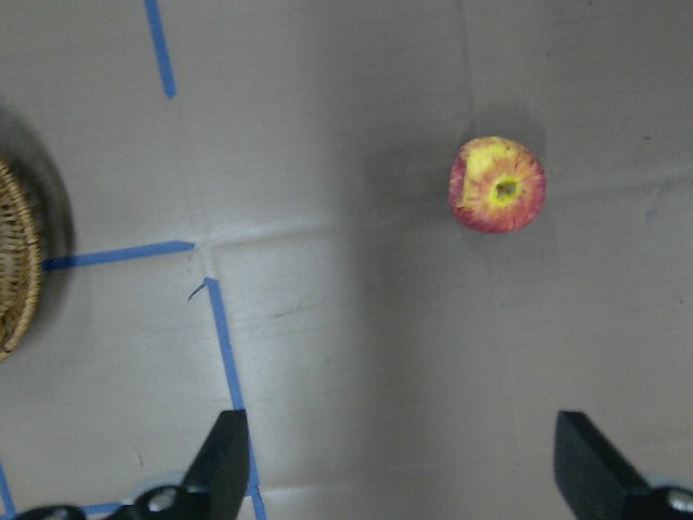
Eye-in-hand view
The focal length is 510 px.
how wide would u say the apple at column 496, row 178 is
Use mm. Just the number.

66

